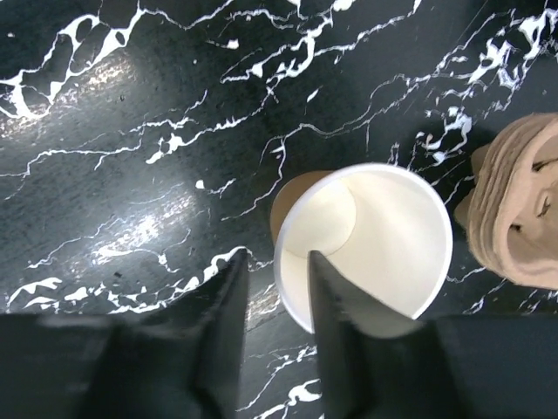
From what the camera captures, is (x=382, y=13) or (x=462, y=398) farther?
(x=382, y=13)

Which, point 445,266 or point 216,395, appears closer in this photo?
point 216,395

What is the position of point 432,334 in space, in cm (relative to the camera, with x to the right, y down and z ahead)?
(1.6, 1.3, 3.7)

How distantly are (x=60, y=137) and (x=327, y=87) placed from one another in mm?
171

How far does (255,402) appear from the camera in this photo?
27.4cm

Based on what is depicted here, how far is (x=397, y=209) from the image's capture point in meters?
0.188

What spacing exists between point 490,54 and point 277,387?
301 millimetres

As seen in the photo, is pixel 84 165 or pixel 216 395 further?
pixel 84 165

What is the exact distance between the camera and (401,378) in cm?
4.6

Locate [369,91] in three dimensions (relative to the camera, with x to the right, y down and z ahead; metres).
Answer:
(0.060, -0.084, 0.235)

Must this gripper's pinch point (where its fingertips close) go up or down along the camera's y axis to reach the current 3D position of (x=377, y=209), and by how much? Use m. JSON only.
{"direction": "up", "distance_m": 0.021}

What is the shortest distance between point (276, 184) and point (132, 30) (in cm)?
12.8

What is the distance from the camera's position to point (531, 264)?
0.696ft

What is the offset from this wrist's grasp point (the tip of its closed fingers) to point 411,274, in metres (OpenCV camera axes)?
(0.070, 0.013, 0.031)

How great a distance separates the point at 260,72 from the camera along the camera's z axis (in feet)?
0.719

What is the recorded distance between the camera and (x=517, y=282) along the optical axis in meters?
0.212

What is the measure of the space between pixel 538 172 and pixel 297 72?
0.187 meters

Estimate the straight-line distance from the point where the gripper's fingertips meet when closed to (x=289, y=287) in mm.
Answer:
17

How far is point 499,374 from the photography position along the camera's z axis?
3.1 centimetres

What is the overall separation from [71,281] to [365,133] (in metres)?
0.225

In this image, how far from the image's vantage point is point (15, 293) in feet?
0.723

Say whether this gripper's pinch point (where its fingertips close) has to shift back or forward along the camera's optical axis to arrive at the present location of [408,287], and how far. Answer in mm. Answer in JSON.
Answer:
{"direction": "forward", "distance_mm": 29}

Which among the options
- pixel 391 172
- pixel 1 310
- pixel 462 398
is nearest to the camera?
pixel 462 398

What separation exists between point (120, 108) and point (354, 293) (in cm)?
18.5

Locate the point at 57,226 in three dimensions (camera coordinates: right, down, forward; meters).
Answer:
(-0.144, 0.009, 0.216)

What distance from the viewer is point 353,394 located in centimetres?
6.3

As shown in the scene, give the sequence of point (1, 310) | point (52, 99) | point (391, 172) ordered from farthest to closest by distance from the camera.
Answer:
point (1, 310)
point (52, 99)
point (391, 172)
